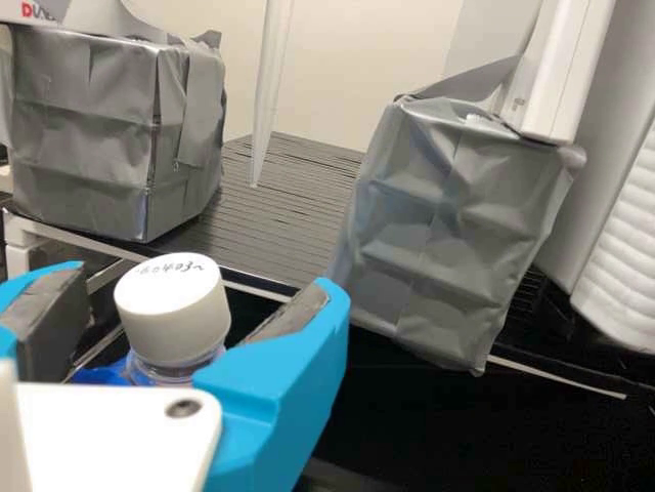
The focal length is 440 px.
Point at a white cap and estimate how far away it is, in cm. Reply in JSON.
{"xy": [171, 301], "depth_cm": 16.5}
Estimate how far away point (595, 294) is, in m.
0.202
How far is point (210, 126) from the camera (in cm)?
31.0
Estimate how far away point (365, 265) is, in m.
0.222
